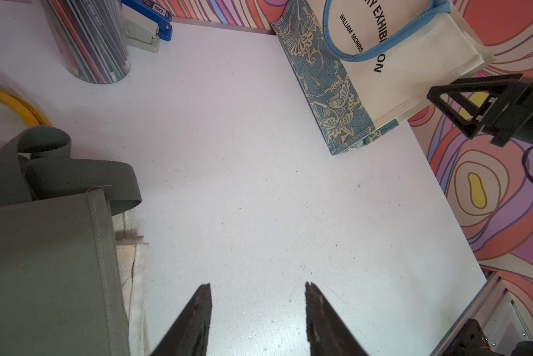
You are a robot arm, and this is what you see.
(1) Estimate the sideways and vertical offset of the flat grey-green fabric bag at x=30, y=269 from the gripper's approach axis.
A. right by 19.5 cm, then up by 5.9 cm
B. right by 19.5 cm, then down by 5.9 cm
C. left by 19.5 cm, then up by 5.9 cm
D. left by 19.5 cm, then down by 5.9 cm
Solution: D.
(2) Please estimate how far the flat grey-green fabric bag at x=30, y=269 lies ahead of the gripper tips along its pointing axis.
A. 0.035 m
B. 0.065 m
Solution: B.
